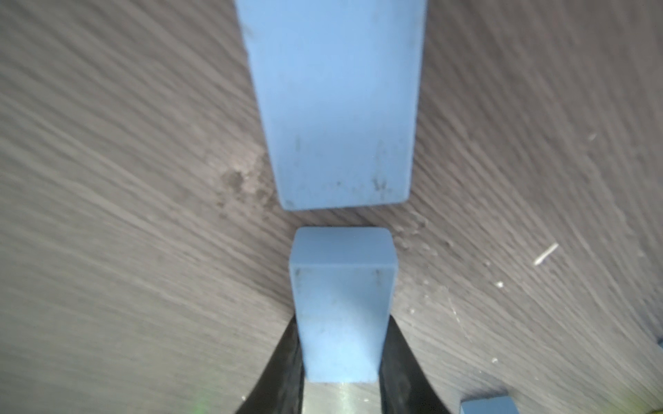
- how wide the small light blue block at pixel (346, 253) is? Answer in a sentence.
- I'd put it at 2.8 cm.
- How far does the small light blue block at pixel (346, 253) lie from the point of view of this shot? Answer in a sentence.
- It's about 6.4 cm away.
